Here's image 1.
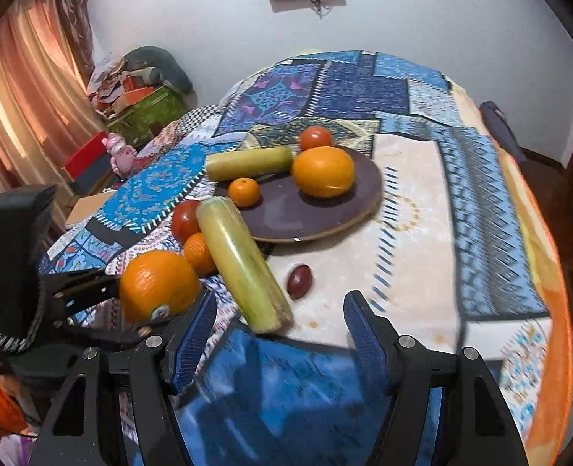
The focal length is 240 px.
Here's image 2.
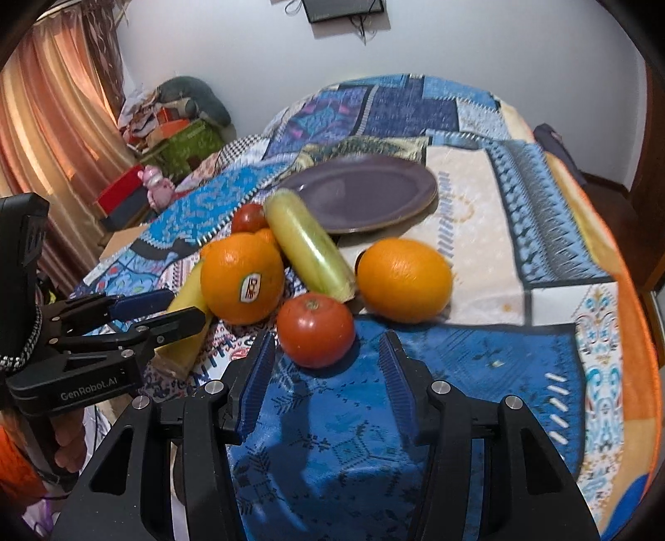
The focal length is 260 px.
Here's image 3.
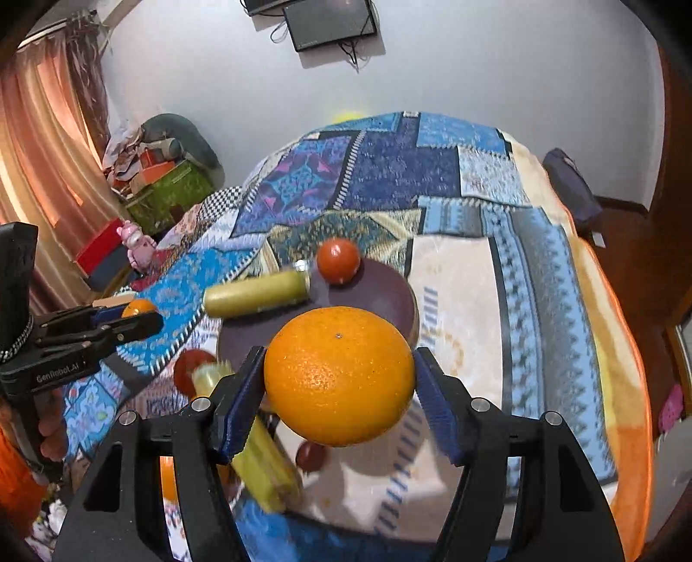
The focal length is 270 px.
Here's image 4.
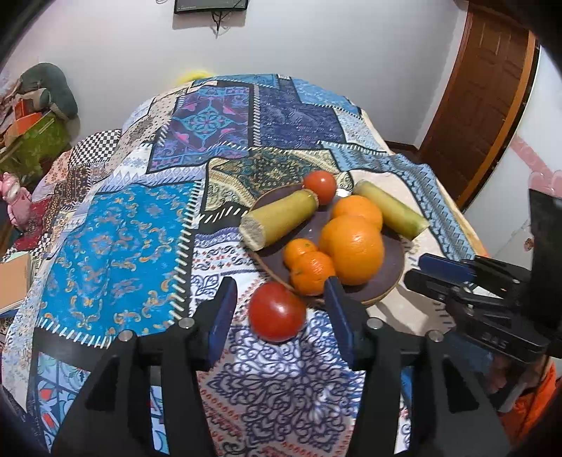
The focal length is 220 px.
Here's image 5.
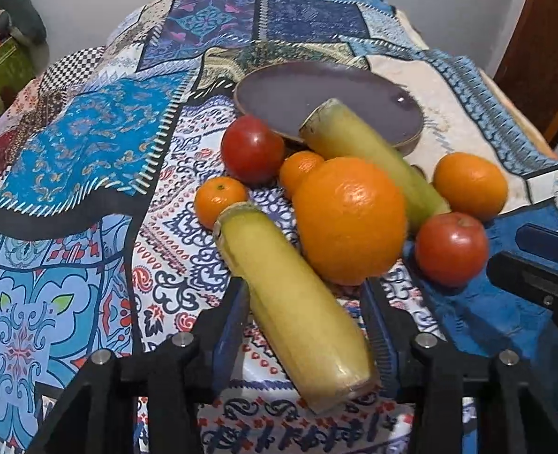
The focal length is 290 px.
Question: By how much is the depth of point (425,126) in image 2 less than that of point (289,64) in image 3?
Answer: 22.3 inches

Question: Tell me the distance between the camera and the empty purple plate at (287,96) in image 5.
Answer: 11.2 inches

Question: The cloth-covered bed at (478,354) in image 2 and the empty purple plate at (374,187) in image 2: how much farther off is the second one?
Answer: 6.2 inches

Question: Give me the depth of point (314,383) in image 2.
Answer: 5.9 inches

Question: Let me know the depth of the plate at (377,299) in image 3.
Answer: 10.1 inches

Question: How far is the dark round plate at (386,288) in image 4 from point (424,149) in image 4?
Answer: 92.5 inches

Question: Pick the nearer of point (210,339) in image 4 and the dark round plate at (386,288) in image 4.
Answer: Point (210,339) in image 4

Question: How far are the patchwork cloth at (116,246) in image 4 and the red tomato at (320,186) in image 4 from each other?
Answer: 10.5 inches

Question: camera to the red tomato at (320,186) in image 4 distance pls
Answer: 10.9 inches

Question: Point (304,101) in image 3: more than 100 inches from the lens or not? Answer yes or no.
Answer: No

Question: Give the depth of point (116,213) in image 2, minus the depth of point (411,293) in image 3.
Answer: 21.8 inches

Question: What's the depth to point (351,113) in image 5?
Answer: 6.9 inches

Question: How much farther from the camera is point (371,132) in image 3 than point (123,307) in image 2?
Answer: 14.7 inches

